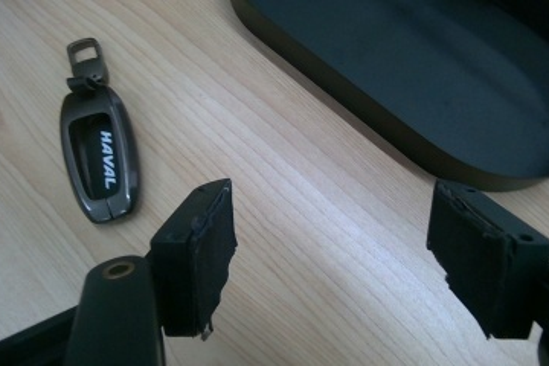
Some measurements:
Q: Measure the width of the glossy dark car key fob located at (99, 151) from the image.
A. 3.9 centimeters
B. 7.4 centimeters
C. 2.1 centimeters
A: A
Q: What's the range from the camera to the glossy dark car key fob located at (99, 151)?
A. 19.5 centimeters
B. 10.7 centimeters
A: A
